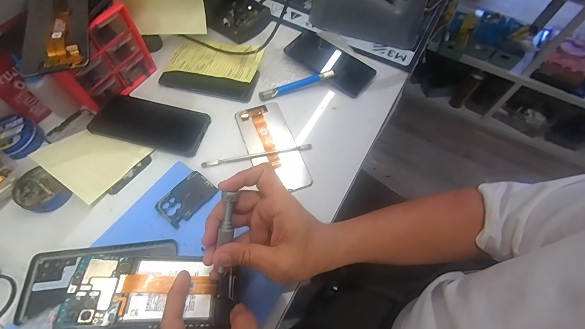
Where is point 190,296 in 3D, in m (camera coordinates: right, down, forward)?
(-0.105, 0.136, 0.293)

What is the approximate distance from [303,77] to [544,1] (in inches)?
64.94

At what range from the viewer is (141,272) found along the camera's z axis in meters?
0.294

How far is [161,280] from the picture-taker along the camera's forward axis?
0.960 feet

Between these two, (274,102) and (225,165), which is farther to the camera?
(274,102)

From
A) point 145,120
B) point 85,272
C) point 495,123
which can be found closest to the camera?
point 85,272

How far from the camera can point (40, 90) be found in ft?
1.321

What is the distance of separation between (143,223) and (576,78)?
1.568m

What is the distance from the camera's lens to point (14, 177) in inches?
14.76

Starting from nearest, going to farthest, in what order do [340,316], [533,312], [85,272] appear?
[533,312]
[85,272]
[340,316]

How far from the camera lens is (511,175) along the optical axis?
129.6 cm

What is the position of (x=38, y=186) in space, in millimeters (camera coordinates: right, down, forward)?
(-338, 29, 379)

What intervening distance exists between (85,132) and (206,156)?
0.180 meters

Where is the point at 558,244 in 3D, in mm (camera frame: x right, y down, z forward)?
(236, 71, 253)

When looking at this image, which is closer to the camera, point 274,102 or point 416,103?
point 274,102

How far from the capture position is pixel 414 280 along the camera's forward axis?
480 mm

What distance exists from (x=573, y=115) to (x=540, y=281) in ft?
4.666

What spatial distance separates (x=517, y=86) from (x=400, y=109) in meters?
0.472

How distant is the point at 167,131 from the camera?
430 mm

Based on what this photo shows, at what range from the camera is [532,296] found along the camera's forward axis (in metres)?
0.249

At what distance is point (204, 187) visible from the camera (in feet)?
1.259

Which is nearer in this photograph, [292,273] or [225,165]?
[292,273]

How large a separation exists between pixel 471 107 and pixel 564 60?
14.05 inches
